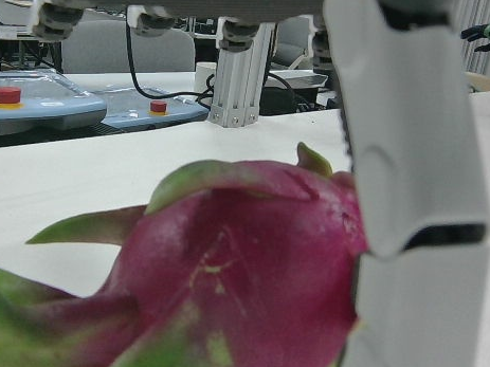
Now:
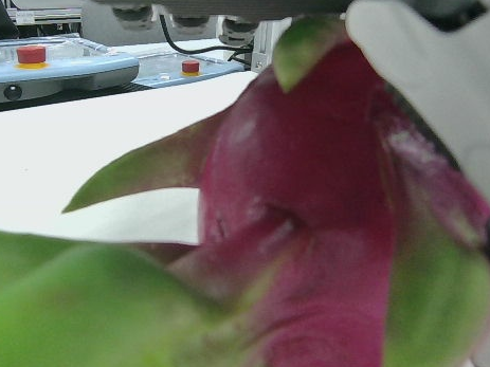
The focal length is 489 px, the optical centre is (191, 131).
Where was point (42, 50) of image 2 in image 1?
[18, 92]
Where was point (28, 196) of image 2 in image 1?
out of view
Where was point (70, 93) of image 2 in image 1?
[42, 131]
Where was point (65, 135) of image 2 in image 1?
[30, 179]
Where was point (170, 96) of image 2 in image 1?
[132, 143]
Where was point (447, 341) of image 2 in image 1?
out of view
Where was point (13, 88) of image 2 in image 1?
out of view
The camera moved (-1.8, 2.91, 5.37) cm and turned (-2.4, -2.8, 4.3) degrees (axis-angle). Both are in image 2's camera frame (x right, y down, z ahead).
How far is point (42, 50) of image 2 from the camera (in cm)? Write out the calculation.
Match in image 1: (18, 92)
Lens distortion: small
With the camera's turn undone = (18, 92) rotated by (2.4, 2.8, -4.3) degrees = (41, 84)
Disparity in y = 84 - 50 = 34 px
Pixels from centre = 84 - 131 = -47 px
Depth = (focal length * move down - pixels from centre * move ahead) / disparity = (489 * 2.91 - (-47) * 5.37) / 34 = (1422.99 - (-252.39)) / 34 = 1675.38 / 34 = 49.3 cm
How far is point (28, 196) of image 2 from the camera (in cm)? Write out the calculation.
Match in image 1: out of view, so can't triangulate
Estimated depth ≈ 27.2 cm
